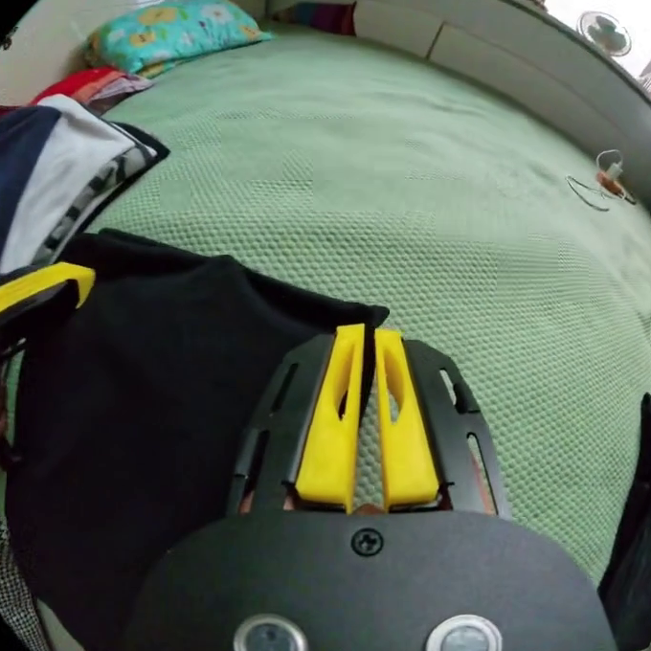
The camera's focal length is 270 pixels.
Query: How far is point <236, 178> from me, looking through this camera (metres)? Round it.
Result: Roughly 0.25m.
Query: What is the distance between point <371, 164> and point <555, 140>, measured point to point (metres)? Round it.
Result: Roughly 0.87m.
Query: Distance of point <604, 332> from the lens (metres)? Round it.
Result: Roughly 0.20m.
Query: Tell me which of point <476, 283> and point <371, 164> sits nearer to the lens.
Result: Point <476, 283>.
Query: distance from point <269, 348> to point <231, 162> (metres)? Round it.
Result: Roughly 0.22m.
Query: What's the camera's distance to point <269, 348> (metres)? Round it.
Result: Roughly 0.17m.
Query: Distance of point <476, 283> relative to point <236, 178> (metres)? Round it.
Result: Roughly 0.26m.
